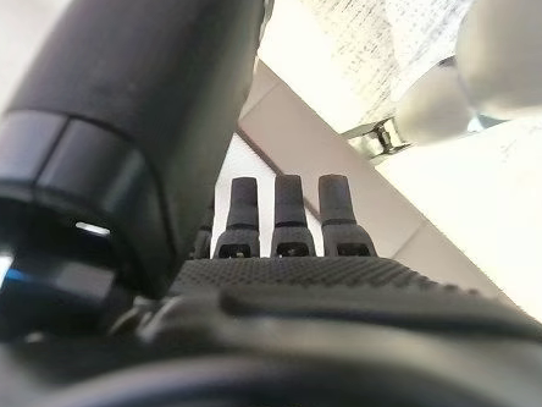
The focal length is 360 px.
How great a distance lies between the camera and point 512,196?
631 millimetres

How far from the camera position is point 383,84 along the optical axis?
24.37 inches

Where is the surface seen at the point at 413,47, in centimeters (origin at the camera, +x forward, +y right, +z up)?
(60.5, 23.0, 25.6)

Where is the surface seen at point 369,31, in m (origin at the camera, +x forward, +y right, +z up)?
(0.611, 0.164, 0.288)

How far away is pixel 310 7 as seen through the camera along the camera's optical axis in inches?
24.34

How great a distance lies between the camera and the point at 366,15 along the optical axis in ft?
1.994

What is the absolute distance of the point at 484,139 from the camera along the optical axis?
62.2 cm

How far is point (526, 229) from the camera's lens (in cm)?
63.7

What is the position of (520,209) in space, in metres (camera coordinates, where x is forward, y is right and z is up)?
(0.633, 0.393, -0.007)

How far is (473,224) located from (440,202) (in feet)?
0.197

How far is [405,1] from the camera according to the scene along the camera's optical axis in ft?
1.960

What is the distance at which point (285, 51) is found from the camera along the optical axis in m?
0.634

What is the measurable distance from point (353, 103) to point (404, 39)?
127mm

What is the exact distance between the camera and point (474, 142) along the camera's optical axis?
2.049 ft
